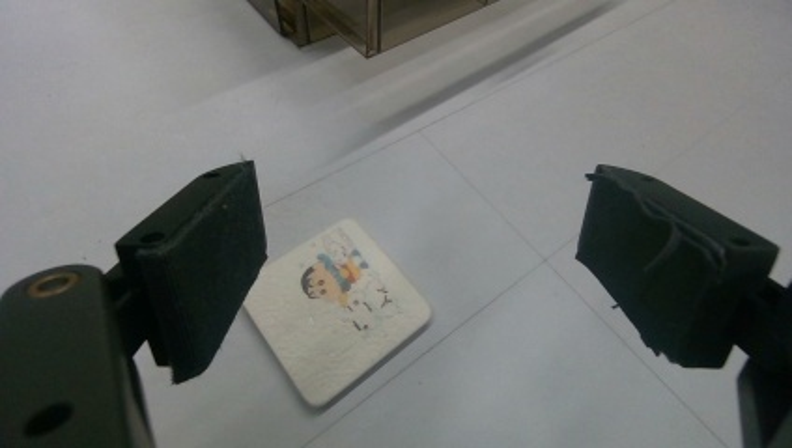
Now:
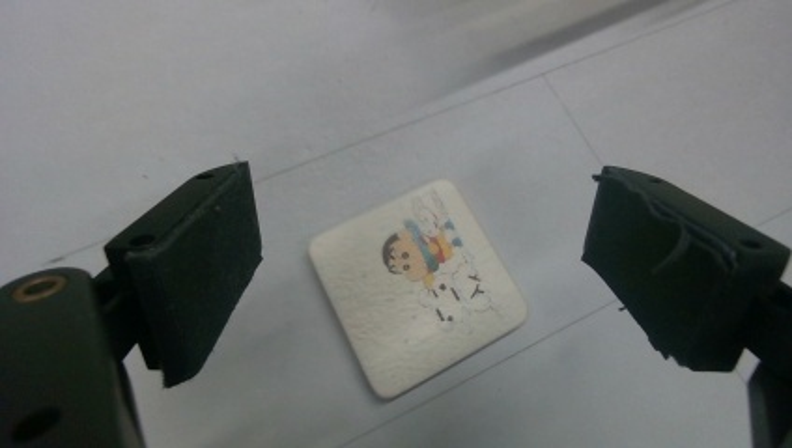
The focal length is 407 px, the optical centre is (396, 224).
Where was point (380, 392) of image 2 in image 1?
[312, 402]
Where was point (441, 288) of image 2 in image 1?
[355, 303]
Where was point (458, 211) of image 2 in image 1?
[362, 241]
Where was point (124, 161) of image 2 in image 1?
[65, 247]
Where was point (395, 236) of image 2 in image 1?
[310, 268]
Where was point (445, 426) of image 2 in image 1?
[375, 422]
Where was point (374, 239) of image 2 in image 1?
[293, 274]
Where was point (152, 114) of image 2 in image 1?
[91, 206]
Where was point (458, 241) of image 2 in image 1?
[365, 264]
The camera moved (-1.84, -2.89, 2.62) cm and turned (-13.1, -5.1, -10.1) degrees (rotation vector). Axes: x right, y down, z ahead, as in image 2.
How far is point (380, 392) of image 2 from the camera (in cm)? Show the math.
In image 1: (312, 402)
Lens distortion: small
With the camera's turn undone = (312, 402) rotated by (13.1, 5.1, 10.1) degrees = (334, 285)
Shift in y = 285 - 392 = -107 px
Pixels from centre = 285 - 224 = 61 px
Depth = (focal length * move down - pixels from centre * move ahead) / shift = (407 * (-2.89) - 61 * 2.62) / (-107) = (-1176.23 - 159.82) / (-107) = -1336.05 / (-107) = 12.5 cm
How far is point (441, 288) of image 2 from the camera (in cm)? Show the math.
In image 1: (355, 303)
Lens distortion: small
With the camera's turn undone = (355, 303) rotated by (13.1, 5.1, 10.1) degrees = (387, 204)
Shift in y = 204 - 288 = -84 px
Pixels from centre = 204 - 224 = -20 px
Depth = (focal length * move down - pixels from centre * move ahead) / shift = (407 * (-2.89) - (-20) * 2.62) / (-84) = (-1176.23 - (-52.4)) / (-84) = -1123.83 / (-84) = 13.4 cm
